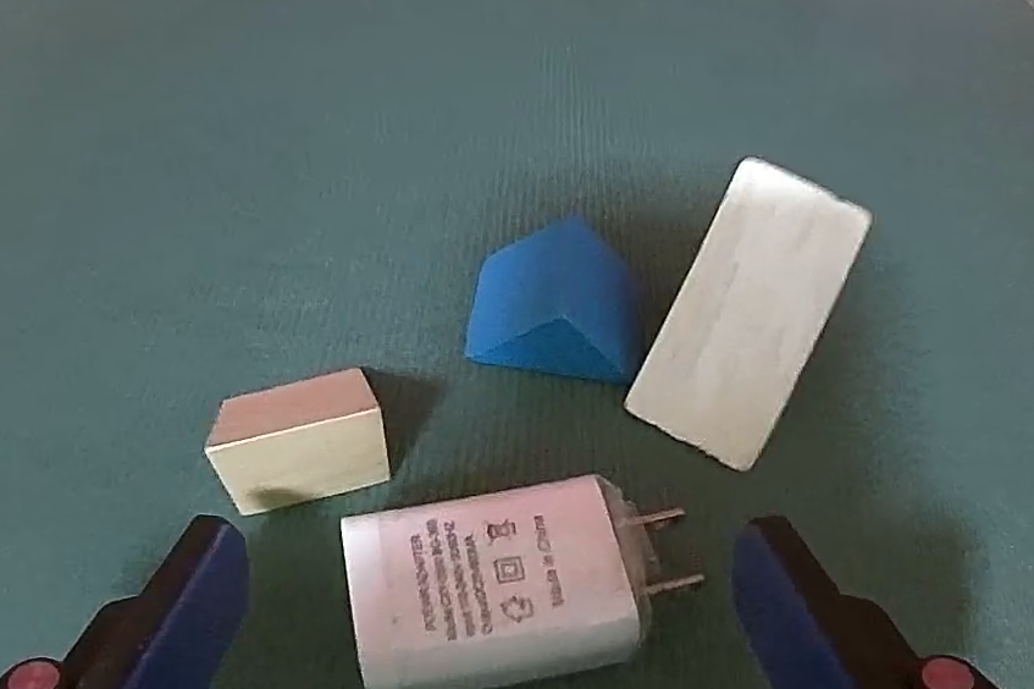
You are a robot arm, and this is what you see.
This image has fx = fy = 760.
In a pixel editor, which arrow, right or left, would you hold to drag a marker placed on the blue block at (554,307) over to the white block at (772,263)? right
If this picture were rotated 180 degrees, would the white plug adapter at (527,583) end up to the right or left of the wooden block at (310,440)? left
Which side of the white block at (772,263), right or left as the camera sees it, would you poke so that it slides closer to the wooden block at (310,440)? right
